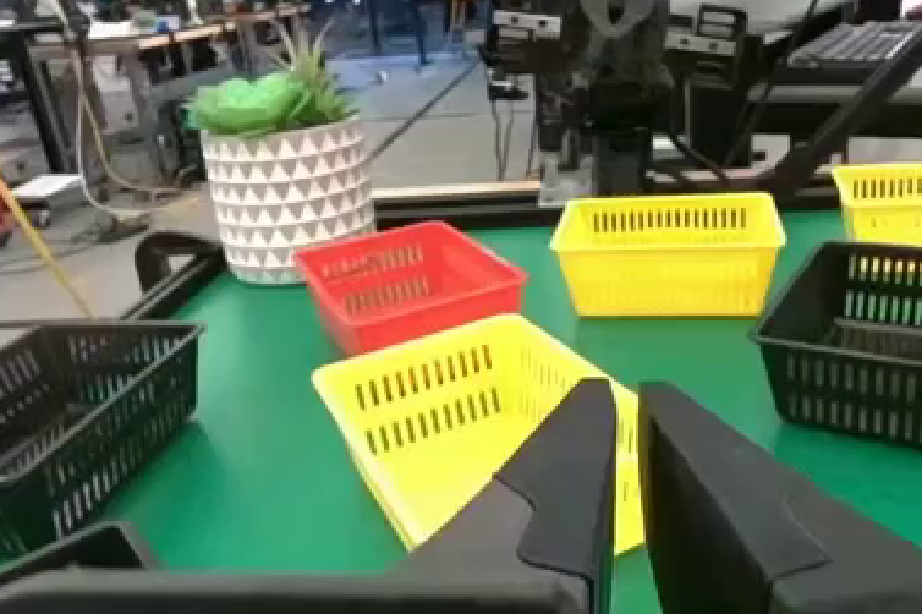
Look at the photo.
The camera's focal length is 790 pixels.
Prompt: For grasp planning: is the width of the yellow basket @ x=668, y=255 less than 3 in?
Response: No

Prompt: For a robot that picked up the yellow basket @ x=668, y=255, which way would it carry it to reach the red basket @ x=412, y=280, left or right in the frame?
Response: left

